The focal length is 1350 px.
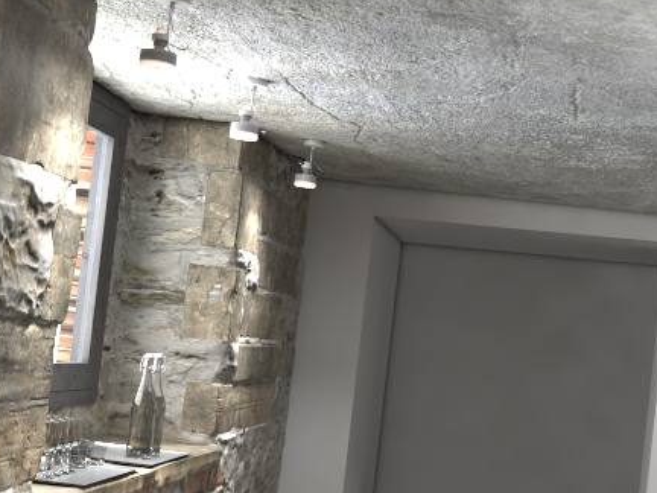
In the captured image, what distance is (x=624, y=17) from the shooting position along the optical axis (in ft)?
8.42

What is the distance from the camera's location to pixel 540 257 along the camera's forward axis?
7.09 m

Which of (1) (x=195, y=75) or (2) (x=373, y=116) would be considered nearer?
(1) (x=195, y=75)

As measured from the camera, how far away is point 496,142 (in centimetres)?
428

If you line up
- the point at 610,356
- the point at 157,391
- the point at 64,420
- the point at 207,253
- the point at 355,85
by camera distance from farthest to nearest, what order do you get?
the point at 610,356 → the point at 207,253 → the point at 157,391 → the point at 355,85 → the point at 64,420

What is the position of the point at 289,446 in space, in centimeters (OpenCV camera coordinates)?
(-17, 87, 583)

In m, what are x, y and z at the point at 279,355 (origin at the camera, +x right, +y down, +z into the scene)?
(-0.20, 0.44, 5.44)

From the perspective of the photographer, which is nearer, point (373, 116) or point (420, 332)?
point (373, 116)

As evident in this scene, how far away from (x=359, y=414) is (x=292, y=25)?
11.0 feet

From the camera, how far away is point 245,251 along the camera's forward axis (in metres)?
4.66

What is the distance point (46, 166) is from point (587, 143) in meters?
1.91

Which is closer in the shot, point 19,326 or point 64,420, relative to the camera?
point 19,326

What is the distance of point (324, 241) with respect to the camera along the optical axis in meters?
5.87

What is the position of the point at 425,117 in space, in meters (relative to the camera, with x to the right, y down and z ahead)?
(0.29, -0.38, 3.99)

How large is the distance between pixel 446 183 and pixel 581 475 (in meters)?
2.23

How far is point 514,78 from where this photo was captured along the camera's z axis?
326cm

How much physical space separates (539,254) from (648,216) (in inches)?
56.6

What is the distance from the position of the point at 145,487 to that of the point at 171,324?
0.98m

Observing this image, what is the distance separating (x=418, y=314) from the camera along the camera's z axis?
716 cm

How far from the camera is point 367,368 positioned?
6214 mm

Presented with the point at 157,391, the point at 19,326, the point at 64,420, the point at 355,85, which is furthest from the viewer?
the point at 157,391

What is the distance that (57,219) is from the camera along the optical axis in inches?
110

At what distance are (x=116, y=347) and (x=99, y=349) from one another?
172 mm
